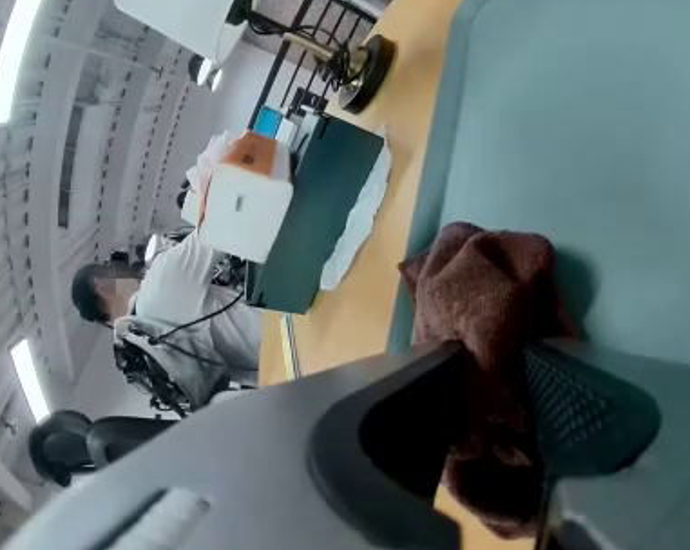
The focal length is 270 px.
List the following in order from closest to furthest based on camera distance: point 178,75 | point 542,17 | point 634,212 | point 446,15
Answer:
point 634,212
point 542,17
point 446,15
point 178,75

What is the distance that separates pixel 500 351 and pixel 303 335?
1.018 feet

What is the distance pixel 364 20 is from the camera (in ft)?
6.741

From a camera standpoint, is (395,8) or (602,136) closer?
(602,136)

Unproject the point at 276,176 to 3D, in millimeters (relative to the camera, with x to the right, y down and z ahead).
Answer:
(-64, -87, 237)

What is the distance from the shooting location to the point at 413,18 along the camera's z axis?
25.6cm

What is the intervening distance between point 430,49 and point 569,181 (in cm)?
23.0

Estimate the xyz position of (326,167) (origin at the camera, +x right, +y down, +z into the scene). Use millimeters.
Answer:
(-20, -108, 263)

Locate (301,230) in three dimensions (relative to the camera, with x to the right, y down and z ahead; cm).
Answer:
(-4.7, -4.7, 29.4)

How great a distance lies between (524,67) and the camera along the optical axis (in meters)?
0.116

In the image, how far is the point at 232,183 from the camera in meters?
0.229

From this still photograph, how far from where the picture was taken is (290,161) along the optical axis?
0.296m

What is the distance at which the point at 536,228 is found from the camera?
4.49 inches

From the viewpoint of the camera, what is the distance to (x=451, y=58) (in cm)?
16.7

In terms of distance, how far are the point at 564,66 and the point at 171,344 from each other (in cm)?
90.0

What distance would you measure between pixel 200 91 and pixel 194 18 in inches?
182.91

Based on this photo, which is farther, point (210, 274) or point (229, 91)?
point (229, 91)

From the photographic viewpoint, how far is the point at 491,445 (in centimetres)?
9.9

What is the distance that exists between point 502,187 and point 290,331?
1.205ft

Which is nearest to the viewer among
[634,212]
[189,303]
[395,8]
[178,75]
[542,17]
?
[634,212]

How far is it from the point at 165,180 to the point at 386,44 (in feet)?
17.111

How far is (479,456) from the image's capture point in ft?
0.328

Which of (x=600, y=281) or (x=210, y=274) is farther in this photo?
(x=210, y=274)
